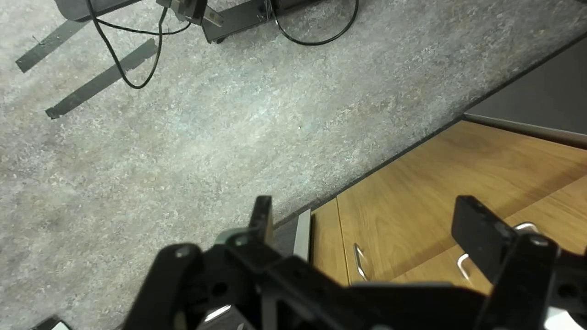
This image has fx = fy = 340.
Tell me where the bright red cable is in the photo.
There's no red cable; the visible cables are black.

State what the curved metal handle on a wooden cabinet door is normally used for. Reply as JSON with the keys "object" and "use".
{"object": "cabinet handle", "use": "pulling the cabinet door open or closed"}

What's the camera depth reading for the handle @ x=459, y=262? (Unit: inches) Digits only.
18.2

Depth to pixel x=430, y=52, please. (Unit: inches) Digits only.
44.2

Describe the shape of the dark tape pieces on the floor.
Long, straight strips

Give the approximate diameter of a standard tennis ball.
A standard tennis ball is about 6.7 centimetres in diameter.

